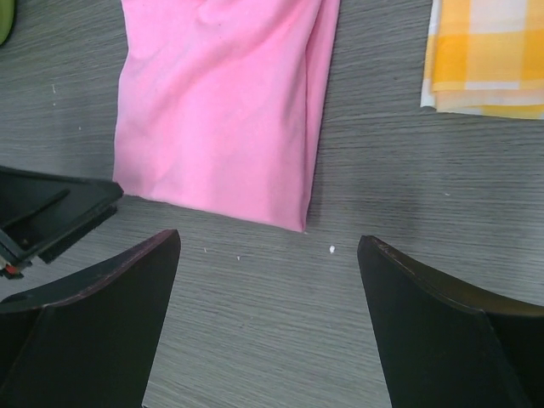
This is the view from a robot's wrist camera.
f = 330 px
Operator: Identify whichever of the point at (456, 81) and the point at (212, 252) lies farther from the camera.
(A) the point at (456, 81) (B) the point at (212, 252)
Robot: B
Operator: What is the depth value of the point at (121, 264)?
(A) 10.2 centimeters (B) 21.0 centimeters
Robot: A
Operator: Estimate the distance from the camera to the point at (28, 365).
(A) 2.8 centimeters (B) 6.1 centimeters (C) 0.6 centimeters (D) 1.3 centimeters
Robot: B
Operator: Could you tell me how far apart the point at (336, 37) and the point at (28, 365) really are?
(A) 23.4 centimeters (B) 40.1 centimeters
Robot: A
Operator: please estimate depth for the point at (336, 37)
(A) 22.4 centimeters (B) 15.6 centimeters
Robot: A
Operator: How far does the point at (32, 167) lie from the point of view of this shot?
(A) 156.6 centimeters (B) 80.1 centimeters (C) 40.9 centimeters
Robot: C
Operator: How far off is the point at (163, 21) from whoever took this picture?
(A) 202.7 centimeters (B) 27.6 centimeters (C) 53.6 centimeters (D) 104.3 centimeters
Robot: B
